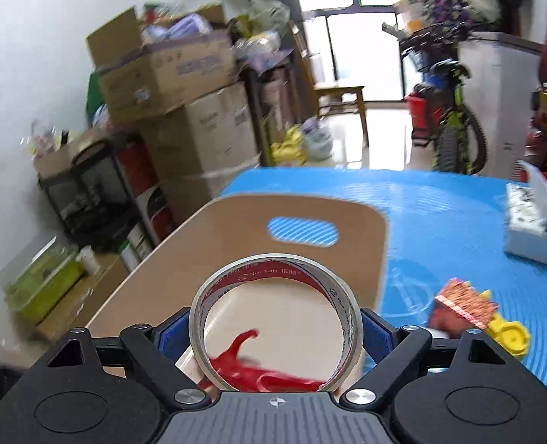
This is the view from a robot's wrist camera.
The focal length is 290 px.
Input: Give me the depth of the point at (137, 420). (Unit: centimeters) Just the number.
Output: 4.3
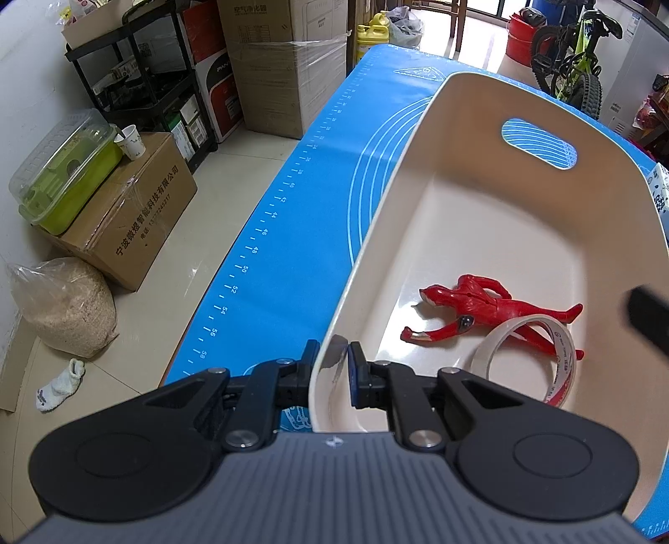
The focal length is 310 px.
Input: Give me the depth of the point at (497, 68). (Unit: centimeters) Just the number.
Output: 140.0
